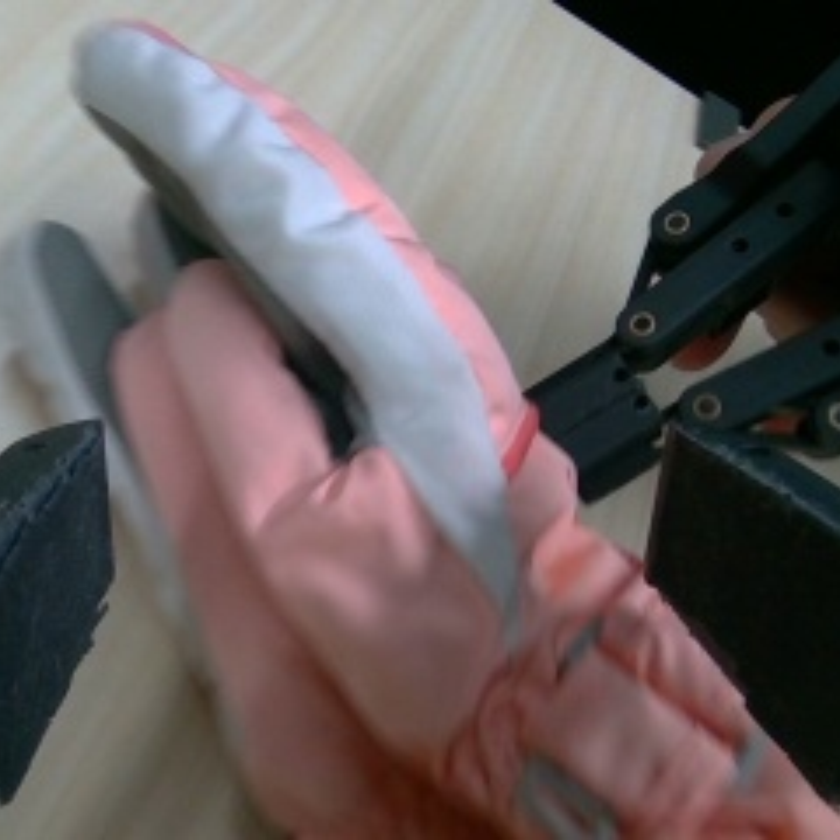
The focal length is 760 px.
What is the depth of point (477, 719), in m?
0.127
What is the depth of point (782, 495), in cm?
7.4
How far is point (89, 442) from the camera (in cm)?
9.2
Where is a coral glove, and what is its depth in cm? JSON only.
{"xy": [470, 691], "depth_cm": 12.8}
